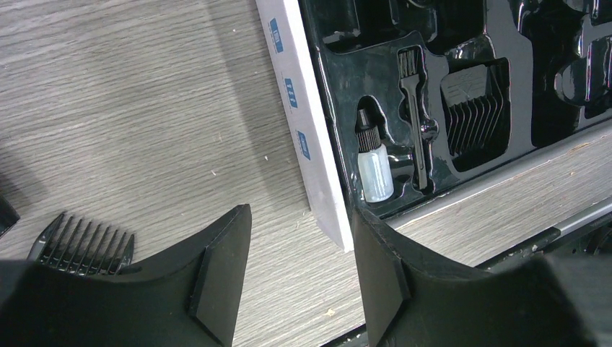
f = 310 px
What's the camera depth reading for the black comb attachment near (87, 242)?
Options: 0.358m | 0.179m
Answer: 0.179m
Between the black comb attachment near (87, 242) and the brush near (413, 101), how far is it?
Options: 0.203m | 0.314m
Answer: 0.203m
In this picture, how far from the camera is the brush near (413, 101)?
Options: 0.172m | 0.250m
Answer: 0.172m
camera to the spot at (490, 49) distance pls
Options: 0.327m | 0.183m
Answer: 0.183m
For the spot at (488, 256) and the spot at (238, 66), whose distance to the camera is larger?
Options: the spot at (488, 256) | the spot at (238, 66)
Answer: the spot at (488, 256)
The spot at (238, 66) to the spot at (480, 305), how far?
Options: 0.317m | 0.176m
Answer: 0.176m
